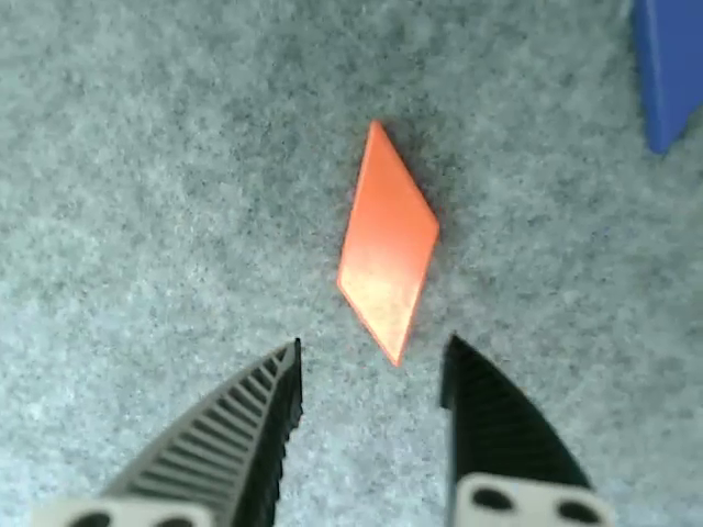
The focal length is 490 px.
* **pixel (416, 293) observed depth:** 5.6 inches
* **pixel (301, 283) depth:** 6.0 inches
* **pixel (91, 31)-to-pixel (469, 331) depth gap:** 1.0 inches
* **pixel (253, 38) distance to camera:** 5.1 inches
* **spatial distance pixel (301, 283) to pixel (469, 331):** 2.2 inches
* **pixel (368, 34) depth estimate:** 5.0 inches
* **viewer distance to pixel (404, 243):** 5.4 inches
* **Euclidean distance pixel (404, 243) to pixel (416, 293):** 0.6 inches
